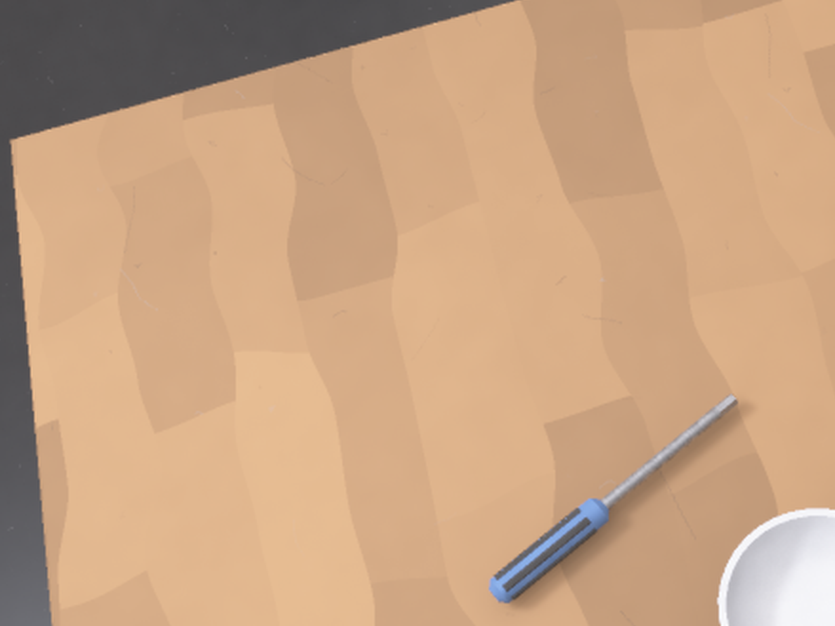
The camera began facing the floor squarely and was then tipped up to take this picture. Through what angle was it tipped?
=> About 28°.
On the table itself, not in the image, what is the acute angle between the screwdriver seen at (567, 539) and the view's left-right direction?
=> About 37°.
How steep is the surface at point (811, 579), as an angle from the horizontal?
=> About 1°.
